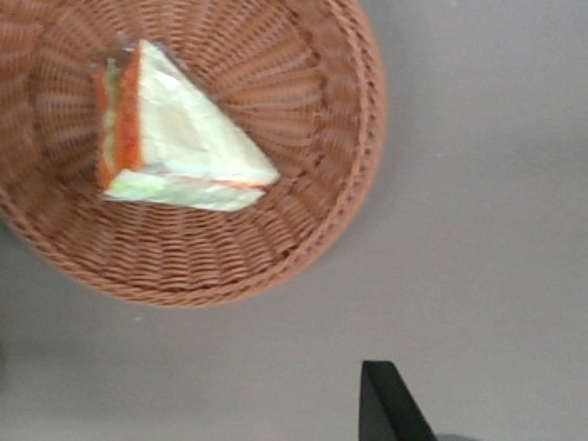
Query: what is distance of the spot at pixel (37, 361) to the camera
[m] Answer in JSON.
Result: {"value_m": 0.577}
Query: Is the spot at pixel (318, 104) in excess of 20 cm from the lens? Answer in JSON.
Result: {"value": true}
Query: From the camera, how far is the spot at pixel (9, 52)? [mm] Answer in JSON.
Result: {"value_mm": 433}
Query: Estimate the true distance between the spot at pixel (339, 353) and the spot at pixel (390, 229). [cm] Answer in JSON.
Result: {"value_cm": 12.3}
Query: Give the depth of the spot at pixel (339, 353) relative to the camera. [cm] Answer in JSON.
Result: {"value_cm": 58.4}
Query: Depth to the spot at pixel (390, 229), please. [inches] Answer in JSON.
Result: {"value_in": 21.2}
